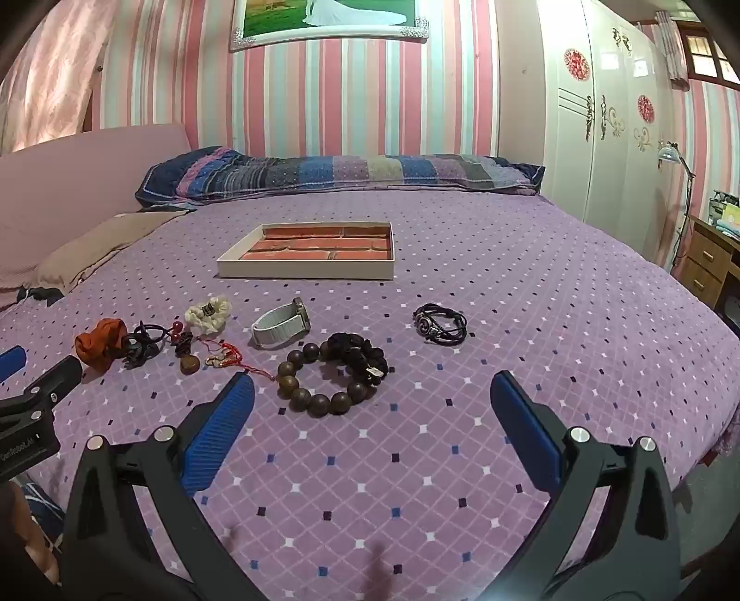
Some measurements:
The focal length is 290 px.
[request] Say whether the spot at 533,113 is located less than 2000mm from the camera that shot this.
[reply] Yes
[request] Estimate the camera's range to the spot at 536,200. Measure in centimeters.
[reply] Approximately 122.4cm.
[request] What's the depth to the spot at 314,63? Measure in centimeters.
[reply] It's roughly 140.1cm from the lens.
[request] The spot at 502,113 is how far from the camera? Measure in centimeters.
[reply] Roughly 154.9cm from the viewpoint.
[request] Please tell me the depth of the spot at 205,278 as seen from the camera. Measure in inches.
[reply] I'd say 19.1in.
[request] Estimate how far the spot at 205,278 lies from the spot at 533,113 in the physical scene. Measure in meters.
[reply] Roughly 1.767m in a straight line.
